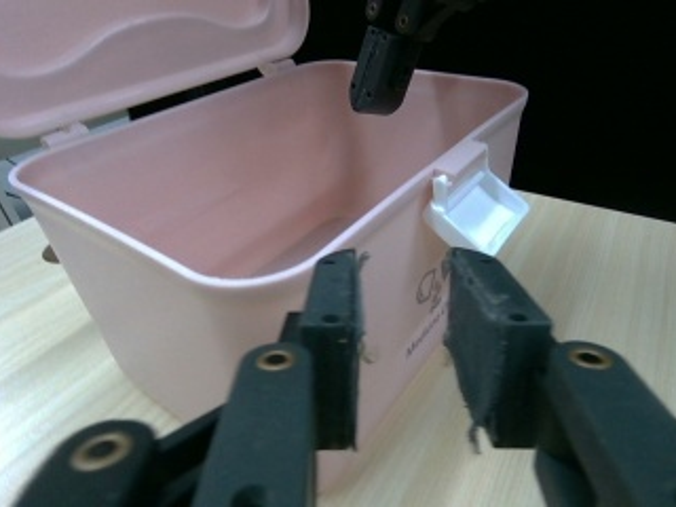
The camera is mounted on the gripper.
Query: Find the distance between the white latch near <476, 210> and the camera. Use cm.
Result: 18.6 centimeters.
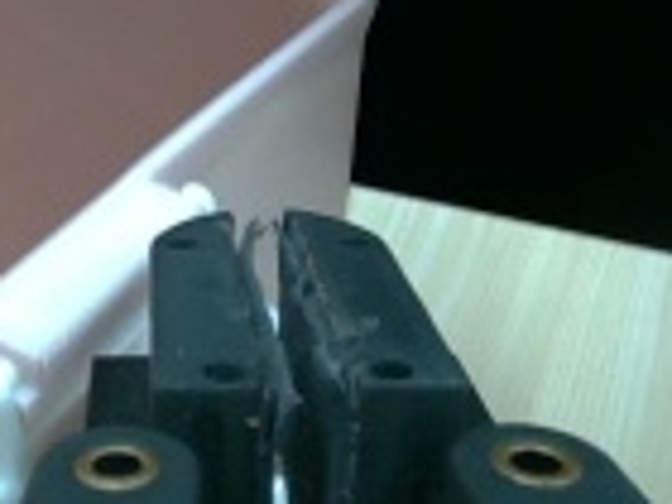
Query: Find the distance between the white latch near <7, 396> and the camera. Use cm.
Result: 9.5 centimeters.
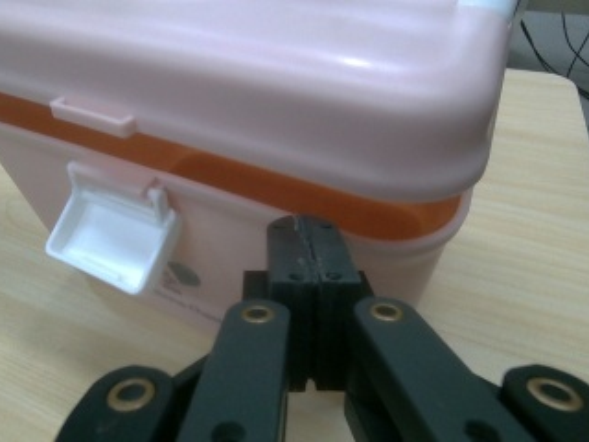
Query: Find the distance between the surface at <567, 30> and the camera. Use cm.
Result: 182.4 centimeters.
